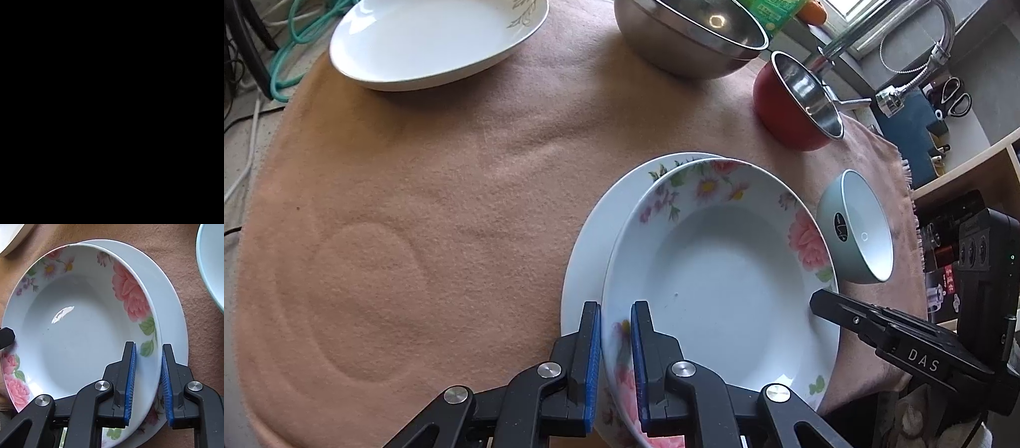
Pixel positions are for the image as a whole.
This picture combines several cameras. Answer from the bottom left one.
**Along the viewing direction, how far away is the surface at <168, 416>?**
7.4 centimetres

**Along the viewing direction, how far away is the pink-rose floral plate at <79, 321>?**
17.7 centimetres

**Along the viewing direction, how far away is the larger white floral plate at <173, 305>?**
12.5 centimetres

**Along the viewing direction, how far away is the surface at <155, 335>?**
11.2 centimetres

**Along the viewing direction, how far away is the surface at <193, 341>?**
14.3 centimetres

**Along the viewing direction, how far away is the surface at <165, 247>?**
16.2 centimetres

